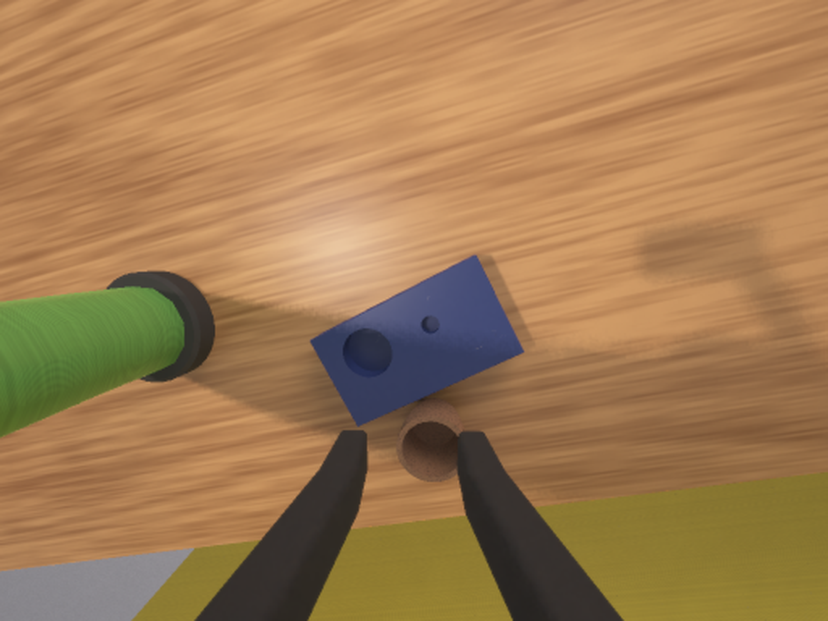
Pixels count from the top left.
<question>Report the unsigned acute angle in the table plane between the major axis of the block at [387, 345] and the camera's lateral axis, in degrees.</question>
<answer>28</answer>
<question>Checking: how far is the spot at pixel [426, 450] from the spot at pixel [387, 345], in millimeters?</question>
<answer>87</answer>
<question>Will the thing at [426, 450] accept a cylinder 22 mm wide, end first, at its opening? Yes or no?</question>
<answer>yes</answer>
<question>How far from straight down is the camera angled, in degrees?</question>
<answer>12</answer>
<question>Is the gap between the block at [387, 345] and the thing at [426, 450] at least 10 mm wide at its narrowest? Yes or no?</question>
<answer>no</answer>
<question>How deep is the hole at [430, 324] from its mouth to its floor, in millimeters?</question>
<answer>8</answer>
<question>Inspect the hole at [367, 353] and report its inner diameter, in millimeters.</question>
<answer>36</answer>
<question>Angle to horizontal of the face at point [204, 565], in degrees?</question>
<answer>90</answer>
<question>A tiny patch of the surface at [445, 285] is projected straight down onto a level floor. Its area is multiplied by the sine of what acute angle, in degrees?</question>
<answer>90</answer>
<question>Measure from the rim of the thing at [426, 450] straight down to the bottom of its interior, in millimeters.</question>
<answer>34</answer>
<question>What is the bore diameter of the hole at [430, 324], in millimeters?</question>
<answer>13</answer>
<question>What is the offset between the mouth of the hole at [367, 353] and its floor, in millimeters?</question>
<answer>14</answer>
